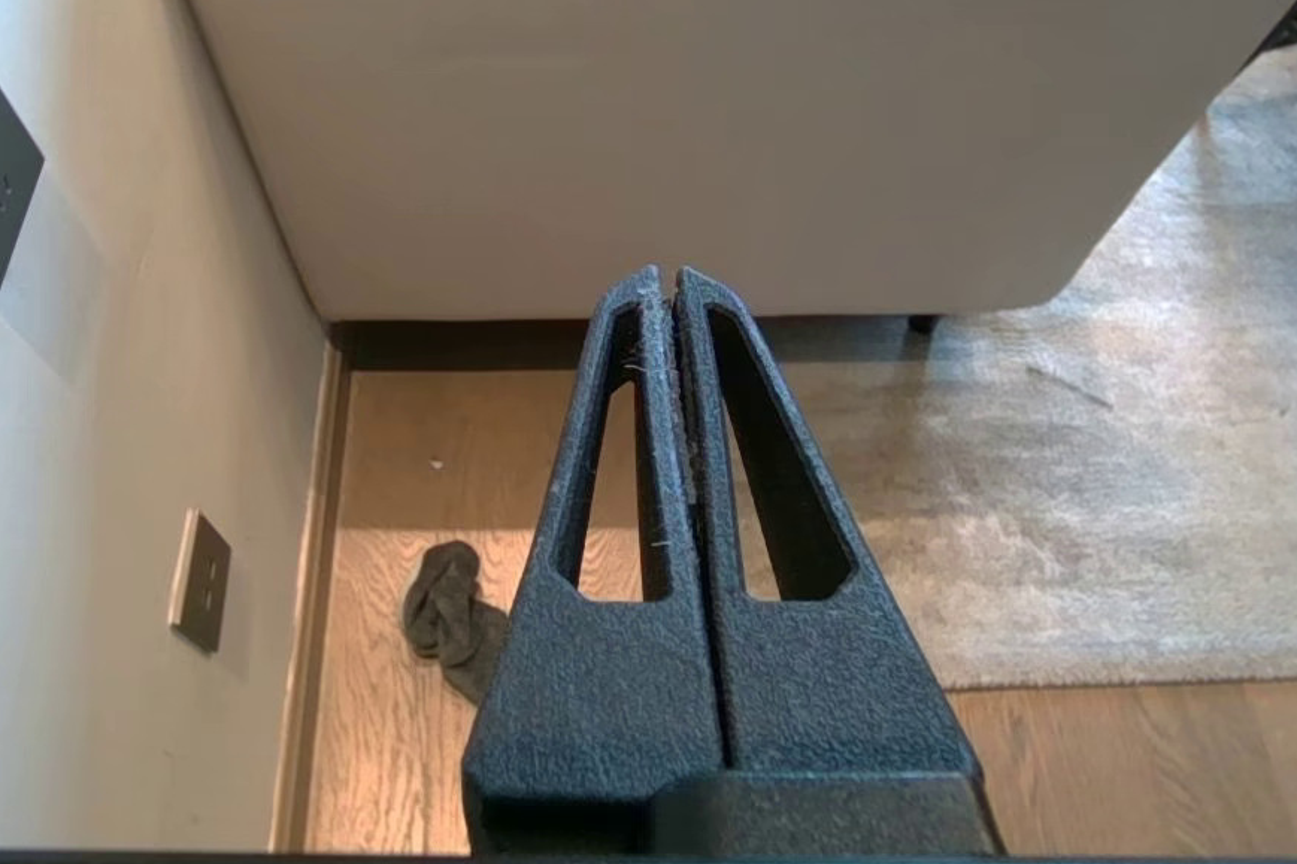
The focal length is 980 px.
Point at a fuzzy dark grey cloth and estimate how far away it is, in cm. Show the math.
Location: (454, 625)
Opposite edges: (411, 646), (492, 605)
Size in the image = sqrt((492 - 411)^2 + (646 - 605)^2) = 91 px
Real size: about 10.1 cm
Depth = focal length * real size / size in the image = 980 * 10.1 / 91 = 108.8 cm
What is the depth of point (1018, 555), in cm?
112.6
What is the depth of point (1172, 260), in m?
1.35
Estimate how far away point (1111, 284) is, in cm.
132.4
